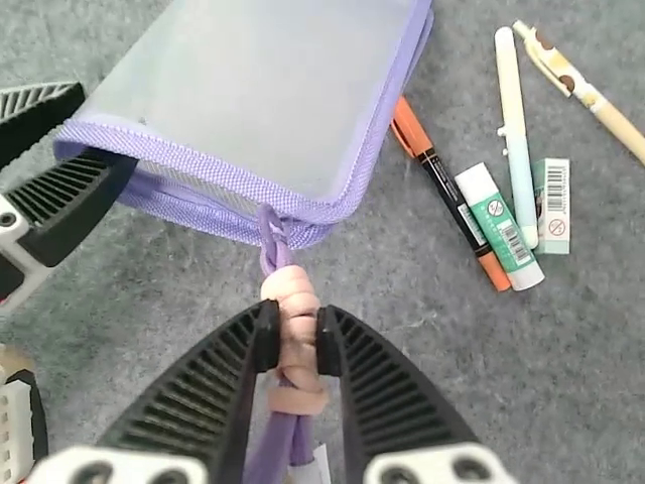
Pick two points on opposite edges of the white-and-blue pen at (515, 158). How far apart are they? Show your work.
True span ≈ 14.4 cm
Edges: (499, 30), (526, 244)
Span in pixels = √((526 - 499)² + (244 - 30)²) = 216 px
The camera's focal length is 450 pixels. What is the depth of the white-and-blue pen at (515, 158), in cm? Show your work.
Distance from the camera = focal length · true span / span in pixels = 450 · 14.4 / 216 = 30.0 cm
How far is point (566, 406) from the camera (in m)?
0.289
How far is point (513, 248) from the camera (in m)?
0.277
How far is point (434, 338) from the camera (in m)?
0.290
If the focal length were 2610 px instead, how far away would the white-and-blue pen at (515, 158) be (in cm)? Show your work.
Distance from the camera = focal length · true span / span in pixels = 2610 · 14.4 / 216 = 174.0 cm
